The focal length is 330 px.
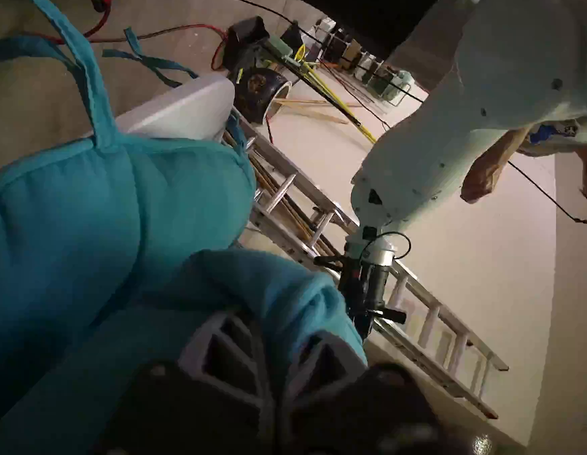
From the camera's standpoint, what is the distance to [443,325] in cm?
216.7

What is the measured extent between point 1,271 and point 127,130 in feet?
0.514

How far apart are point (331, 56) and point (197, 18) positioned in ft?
6.293

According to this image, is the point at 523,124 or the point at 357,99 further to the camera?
the point at 357,99

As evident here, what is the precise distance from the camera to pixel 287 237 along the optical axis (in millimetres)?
1676

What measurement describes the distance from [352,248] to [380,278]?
5.9 centimetres

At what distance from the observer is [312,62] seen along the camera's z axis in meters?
2.681

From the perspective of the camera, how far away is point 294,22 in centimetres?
229.9

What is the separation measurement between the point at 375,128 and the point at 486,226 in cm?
124.5

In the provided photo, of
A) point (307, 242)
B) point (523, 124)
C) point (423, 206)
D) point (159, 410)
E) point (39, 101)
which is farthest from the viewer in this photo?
point (307, 242)

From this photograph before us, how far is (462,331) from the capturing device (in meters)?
2.090

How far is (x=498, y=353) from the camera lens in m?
2.215

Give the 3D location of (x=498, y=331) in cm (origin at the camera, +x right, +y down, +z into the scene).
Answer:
(150.2, 75.9, 229.6)

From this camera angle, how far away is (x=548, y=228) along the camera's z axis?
3.043 m

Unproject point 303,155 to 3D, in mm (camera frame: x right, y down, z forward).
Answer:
(76, -530, 2364)

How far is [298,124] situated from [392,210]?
7.177ft

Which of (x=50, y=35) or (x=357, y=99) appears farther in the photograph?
(x=357, y=99)

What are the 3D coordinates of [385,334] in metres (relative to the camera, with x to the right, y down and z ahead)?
(0.527, 0.605, 1.850)

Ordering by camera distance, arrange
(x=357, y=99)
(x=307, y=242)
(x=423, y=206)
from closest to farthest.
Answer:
(x=423, y=206) < (x=307, y=242) < (x=357, y=99)

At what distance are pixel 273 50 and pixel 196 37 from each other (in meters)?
0.661

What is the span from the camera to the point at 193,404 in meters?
0.065

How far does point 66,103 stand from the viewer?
1.015 metres

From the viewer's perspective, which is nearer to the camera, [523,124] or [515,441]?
[523,124]
